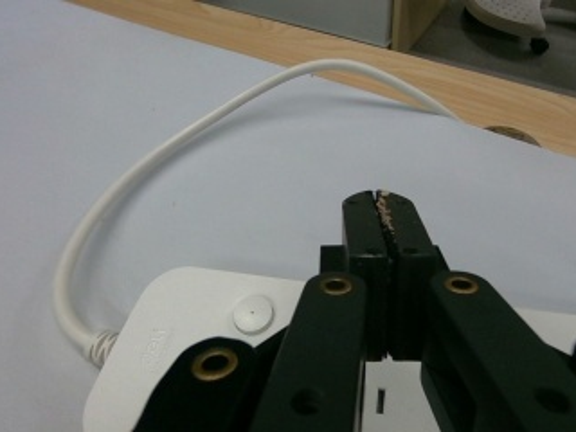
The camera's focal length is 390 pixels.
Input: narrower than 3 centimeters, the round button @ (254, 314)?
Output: yes
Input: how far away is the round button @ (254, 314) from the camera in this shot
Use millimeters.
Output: 142 millimeters from the camera.
